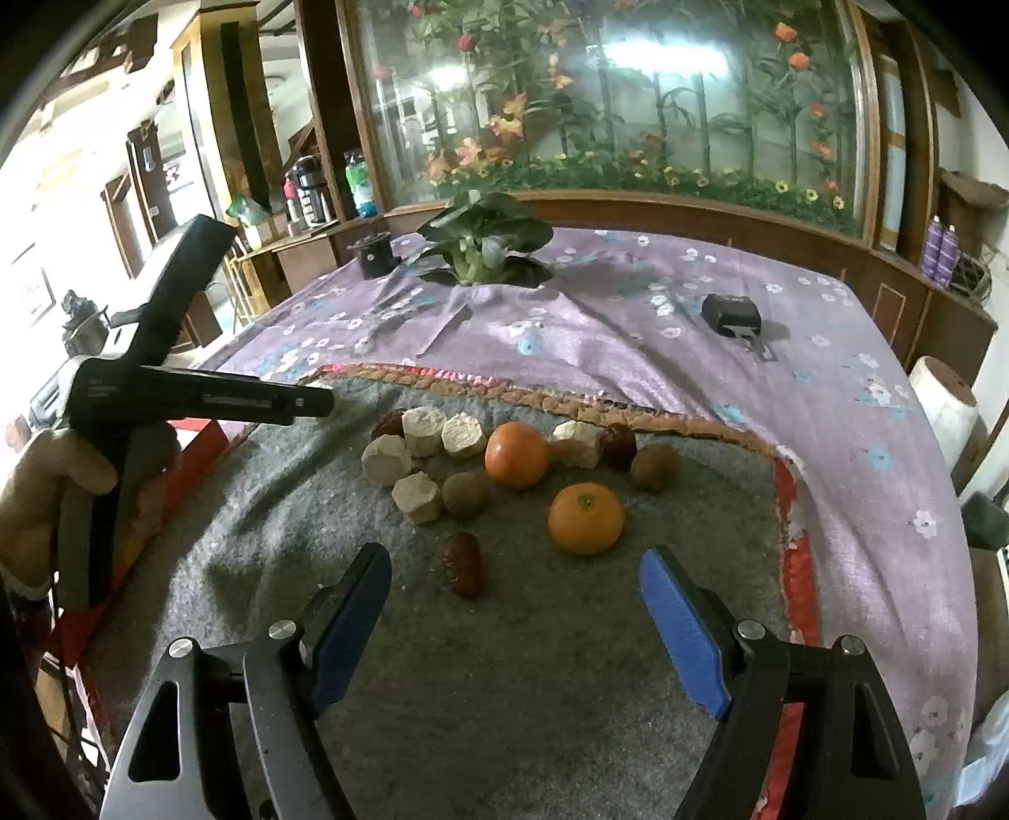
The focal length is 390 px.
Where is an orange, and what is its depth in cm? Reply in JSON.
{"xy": [587, 519], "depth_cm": 15.9}
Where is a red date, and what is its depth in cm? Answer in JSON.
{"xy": [465, 565], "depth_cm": 16.4}
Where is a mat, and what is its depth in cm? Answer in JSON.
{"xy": [505, 694], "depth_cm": 13.1}
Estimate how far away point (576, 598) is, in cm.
15.8
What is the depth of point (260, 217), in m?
1.454
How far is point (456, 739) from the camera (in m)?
0.119
